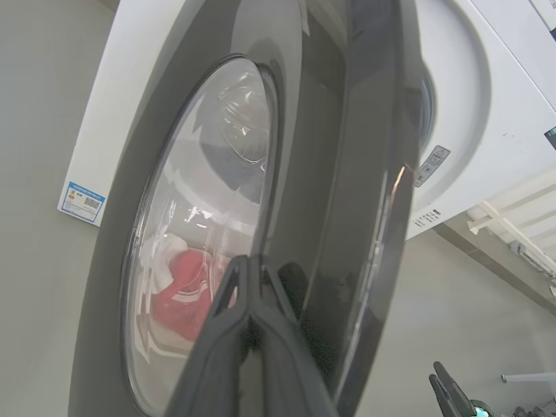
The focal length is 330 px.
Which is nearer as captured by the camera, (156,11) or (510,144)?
(156,11)

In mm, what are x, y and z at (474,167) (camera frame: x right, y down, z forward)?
(289, -61, 509)

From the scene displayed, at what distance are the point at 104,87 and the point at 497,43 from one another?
1.519 ft

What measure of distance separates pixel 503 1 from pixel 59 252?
2.692 feet

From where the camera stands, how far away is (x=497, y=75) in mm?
402

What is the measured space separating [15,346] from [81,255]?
21.0 cm

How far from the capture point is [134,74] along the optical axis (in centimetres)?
38.5

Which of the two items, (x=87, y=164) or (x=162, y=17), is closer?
(x=162, y=17)

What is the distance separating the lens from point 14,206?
0.635 m

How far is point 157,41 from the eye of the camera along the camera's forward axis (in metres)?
0.358

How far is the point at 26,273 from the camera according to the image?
1.958 ft

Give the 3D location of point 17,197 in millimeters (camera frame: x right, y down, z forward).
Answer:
(-554, -24, 648)

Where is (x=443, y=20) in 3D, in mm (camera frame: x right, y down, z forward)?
(178, -203, 364)

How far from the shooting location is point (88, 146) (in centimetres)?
46.5

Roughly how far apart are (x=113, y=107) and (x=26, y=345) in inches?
18.20

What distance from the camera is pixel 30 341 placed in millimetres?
551

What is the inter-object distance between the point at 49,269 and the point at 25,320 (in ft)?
0.352

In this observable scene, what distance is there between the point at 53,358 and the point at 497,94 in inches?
31.92

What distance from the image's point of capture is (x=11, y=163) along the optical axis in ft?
2.180

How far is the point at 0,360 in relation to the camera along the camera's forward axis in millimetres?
508
